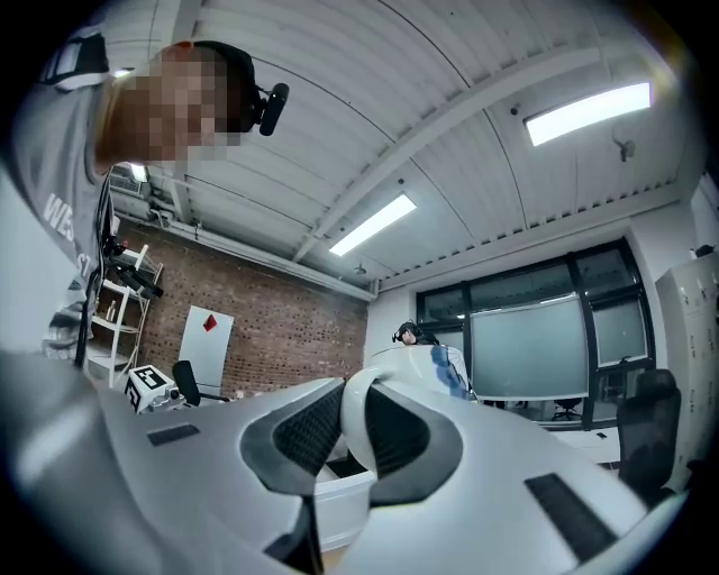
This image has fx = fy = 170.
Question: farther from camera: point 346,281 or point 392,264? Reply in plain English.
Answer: Point 346,281 is the farther one.

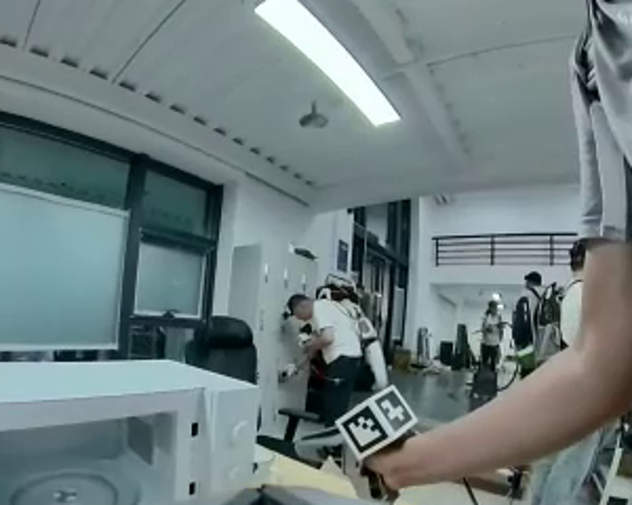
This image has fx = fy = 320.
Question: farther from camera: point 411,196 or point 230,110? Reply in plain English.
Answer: Point 411,196 is the farther one.

